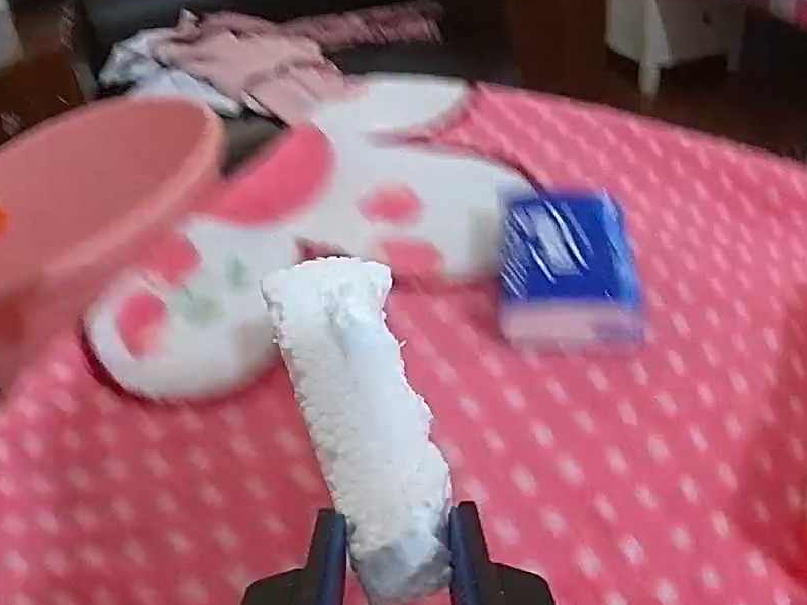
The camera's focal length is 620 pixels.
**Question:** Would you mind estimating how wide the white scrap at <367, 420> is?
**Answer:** 2.7 centimeters

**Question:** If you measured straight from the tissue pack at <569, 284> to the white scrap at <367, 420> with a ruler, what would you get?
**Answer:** 12.1 centimeters

